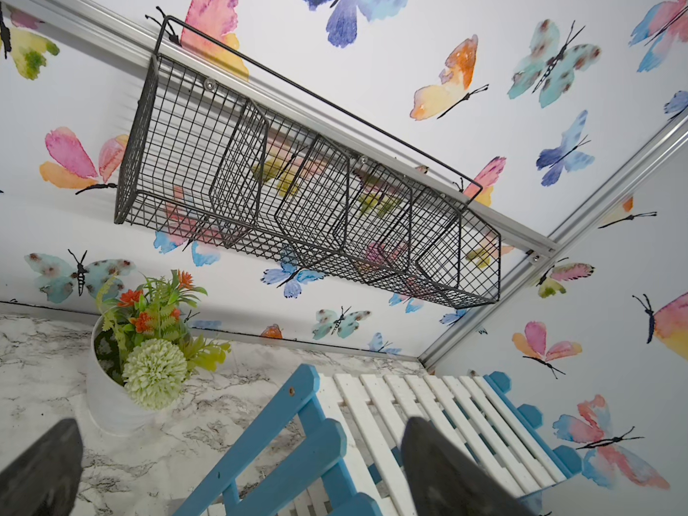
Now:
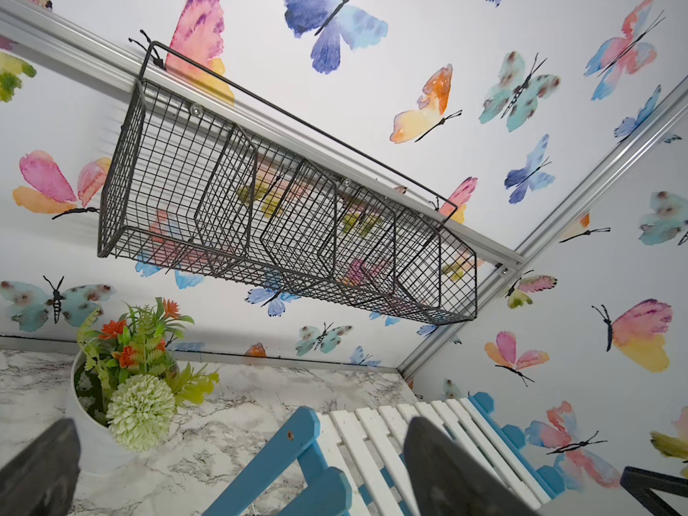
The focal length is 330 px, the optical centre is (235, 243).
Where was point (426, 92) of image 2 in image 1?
[449, 66]
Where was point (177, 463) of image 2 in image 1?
[191, 431]
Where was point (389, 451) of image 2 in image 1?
[392, 415]
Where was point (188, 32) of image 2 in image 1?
[202, 7]
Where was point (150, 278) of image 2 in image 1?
[168, 254]
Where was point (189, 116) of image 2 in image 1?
[203, 91]
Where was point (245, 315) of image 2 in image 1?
[261, 295]
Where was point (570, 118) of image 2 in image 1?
[611, 93]
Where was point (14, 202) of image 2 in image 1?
[41, 177]
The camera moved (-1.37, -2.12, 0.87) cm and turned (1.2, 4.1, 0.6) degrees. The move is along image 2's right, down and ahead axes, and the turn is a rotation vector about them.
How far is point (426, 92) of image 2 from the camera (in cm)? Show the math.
Match in image 1: (449, 66)
Lens distortion: small, but non-square pixels can throw off triangulation
Depth ≈ 47.4 cm
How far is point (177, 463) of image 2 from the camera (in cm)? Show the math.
Match in image 1: (191, 431)
Lens distortion: small, but non-square pixels can throw off triangulation
Depth ≈ 45.4 cm
